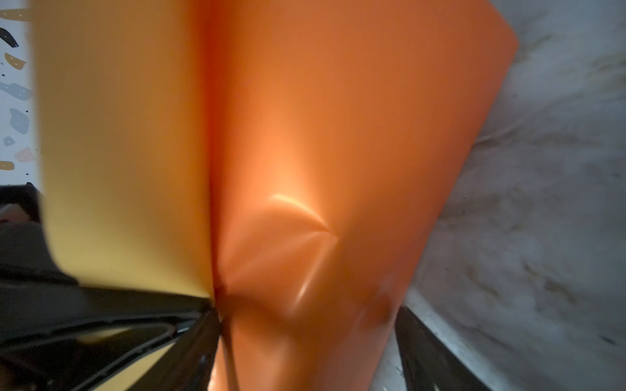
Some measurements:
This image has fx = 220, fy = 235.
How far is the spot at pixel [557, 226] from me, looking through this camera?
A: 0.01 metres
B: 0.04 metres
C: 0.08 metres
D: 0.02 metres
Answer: C: 0.08 metres
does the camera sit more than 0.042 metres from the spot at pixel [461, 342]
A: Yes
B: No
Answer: A: Yes
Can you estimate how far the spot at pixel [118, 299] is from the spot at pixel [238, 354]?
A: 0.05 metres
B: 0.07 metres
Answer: A: 0.05 metres
